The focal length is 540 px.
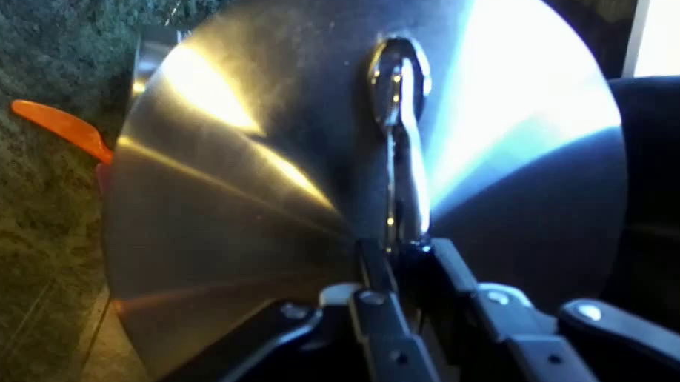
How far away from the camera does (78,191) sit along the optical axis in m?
0.484

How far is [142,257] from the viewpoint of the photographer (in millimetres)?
176

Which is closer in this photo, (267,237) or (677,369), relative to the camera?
(677,369)

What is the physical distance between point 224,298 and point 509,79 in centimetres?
11.8

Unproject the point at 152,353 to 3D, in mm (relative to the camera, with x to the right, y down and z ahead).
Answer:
(-66, 58, 185)

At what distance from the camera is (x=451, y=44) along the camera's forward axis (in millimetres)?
173

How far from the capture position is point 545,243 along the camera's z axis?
20.2cm

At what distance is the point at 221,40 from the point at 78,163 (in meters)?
0.377

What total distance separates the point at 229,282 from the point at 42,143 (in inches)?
14.64

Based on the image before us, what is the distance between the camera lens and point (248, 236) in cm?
17.5

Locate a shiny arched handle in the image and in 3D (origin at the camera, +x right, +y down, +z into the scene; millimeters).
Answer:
(410, 168), at (20, -6, 161)

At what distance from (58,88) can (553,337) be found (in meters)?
0.464

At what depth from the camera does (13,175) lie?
1.537 ft

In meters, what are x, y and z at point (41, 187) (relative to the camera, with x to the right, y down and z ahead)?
(-0.270, -0.003, 0.476)

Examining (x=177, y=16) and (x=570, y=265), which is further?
(x=177, y=16)

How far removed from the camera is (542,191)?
19.6 centimetres

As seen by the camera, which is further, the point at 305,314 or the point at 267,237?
the point at 267,237

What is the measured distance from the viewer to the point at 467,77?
17.7 centimetres
